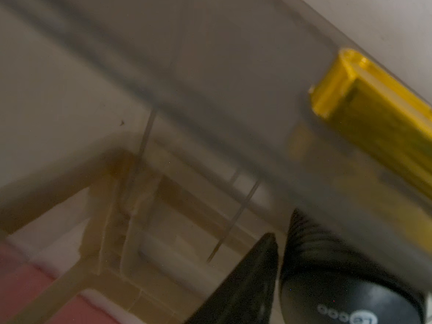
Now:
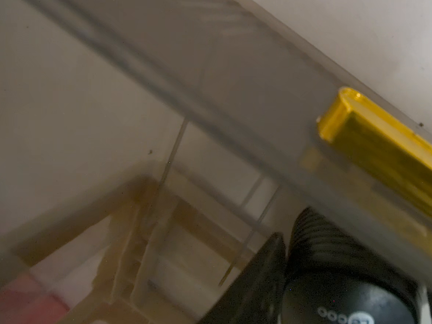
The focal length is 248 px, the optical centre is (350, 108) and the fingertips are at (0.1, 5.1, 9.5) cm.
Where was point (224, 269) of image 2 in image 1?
[212, 245]
